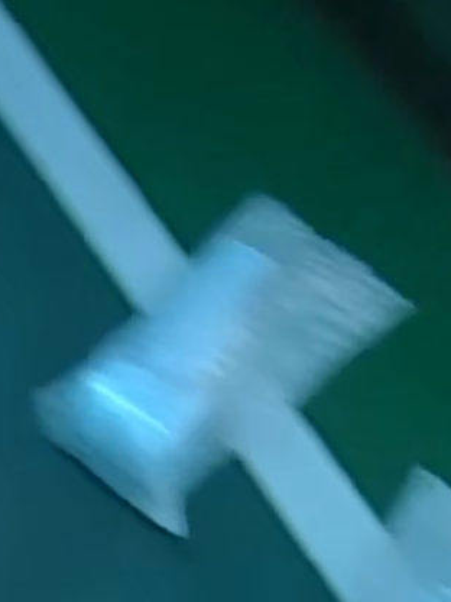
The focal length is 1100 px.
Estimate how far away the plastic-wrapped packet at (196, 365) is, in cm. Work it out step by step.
Edges: (98, 478), (335, 245)
Actual size ≈ 18.2 cm
Size in the image = √((335 − 98)² + (478 − 245)²) = 332 px
Depth = focal length × actual size / size in the image = 1100 × 18.2 / 332 = 60.3 cm
